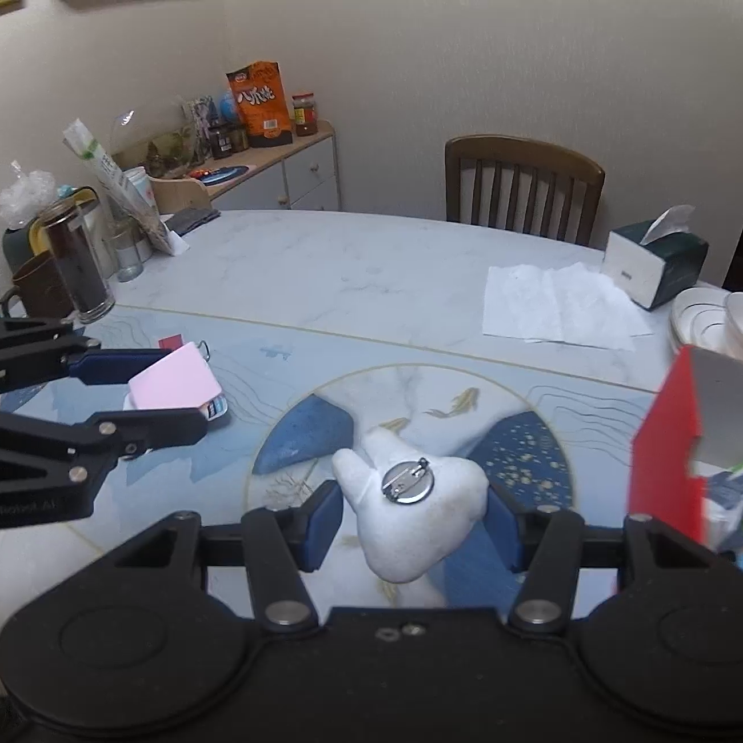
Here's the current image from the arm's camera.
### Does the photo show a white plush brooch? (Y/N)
Y

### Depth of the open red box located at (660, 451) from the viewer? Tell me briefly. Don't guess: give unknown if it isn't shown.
Looking through the camera, the open red box located at (660, 451) is about 24.6 cm away.

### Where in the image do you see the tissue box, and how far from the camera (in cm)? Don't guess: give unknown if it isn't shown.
(652, 263), 42.6 cm

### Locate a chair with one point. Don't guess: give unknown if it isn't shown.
(524, 154)

